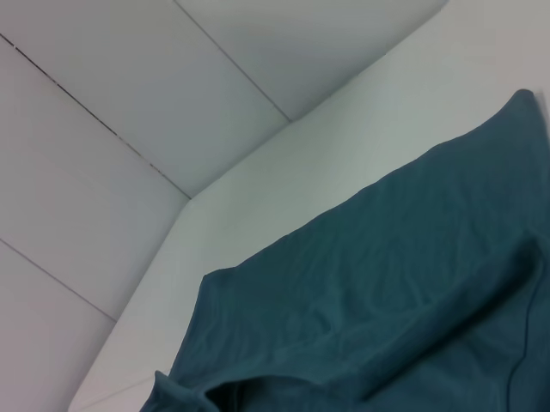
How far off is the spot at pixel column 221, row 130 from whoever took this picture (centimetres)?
118.3 centimetres.
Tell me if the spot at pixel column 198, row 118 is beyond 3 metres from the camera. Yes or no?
no
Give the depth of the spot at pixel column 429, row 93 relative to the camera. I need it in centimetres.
I'd estimate 69.6 centimetres.
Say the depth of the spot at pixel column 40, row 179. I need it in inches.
Its depth is about 43.9 inches.
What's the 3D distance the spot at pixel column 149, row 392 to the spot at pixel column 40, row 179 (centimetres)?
About 60.3 centimetres apart.
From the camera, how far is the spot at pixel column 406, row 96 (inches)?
29.5 inches.
